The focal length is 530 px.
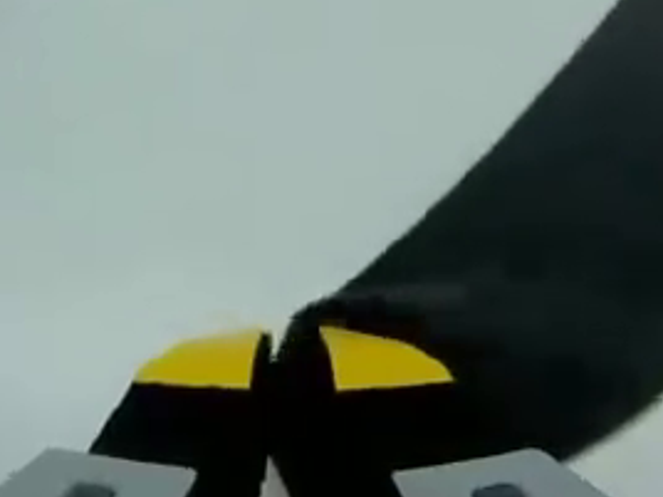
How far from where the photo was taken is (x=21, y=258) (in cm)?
20.4

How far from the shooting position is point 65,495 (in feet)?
0.199

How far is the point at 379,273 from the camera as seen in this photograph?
0.554 ft

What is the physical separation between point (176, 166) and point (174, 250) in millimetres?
43

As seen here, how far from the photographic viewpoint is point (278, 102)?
0.225 metres

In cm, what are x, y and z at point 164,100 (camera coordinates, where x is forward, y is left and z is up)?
(24.2, 8.2, 7.1)

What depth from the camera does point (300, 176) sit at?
0.658 feet

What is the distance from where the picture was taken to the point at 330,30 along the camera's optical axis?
9.66 inches

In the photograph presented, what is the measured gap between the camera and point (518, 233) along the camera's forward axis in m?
0.165

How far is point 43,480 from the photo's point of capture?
62 mm

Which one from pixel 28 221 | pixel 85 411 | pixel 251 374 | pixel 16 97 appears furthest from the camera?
pixel 16 97

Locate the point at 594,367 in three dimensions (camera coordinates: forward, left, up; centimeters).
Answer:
(13.5, -7.4, -3.8)

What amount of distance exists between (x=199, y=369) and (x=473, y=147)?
13.7cm

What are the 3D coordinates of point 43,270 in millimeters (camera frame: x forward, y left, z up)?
(199, 120, -15)

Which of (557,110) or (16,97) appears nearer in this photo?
(557,110)

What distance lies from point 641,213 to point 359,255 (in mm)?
98

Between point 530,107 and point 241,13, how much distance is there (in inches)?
6.69

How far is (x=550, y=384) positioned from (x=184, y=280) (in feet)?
0.416

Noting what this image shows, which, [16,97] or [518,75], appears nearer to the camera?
[518,75]

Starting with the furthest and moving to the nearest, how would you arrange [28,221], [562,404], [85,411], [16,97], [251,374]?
1. [16,97]
2. [28,221]
3. [85,411]
4. [562,404]
5. [251,374]

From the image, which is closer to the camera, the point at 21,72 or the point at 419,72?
the point at 419,72

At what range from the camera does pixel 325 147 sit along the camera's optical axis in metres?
0.207

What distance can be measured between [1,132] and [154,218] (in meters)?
0.140
